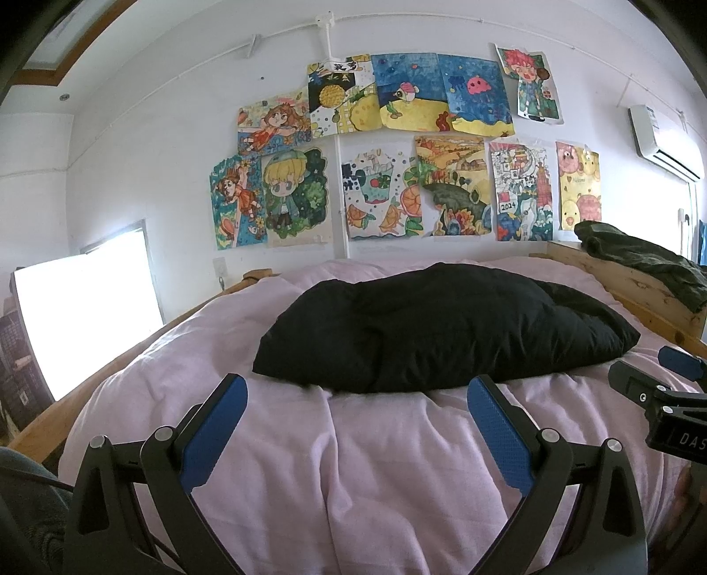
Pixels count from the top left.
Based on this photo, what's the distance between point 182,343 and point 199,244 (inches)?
32.1 in
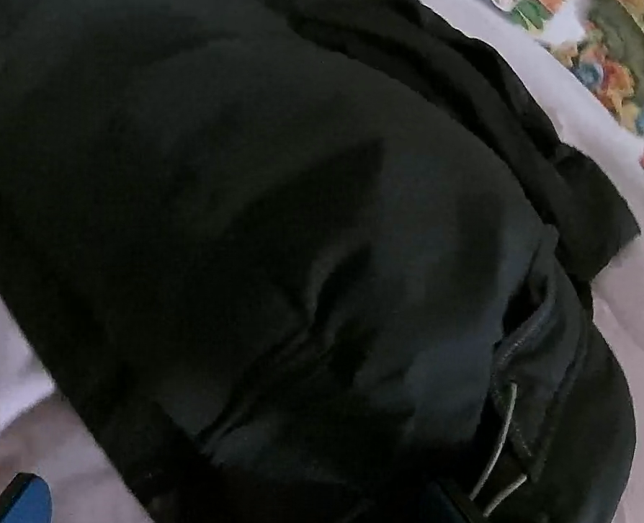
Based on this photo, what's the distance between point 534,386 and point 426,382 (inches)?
2.2 in
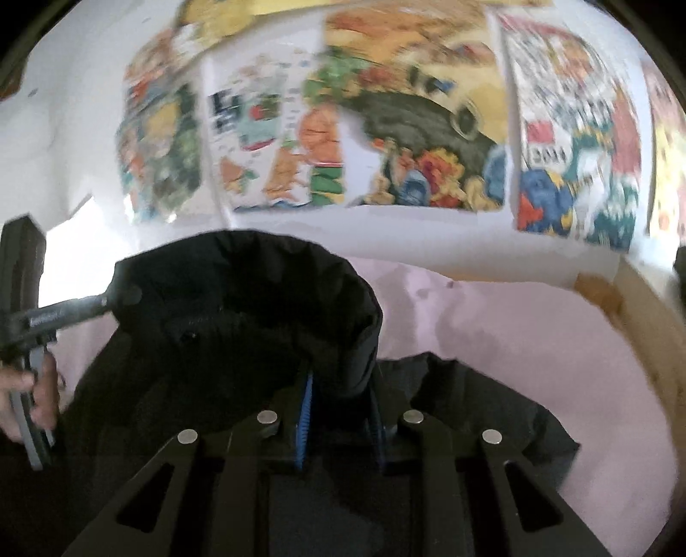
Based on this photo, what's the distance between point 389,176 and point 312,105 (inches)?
6.9 in
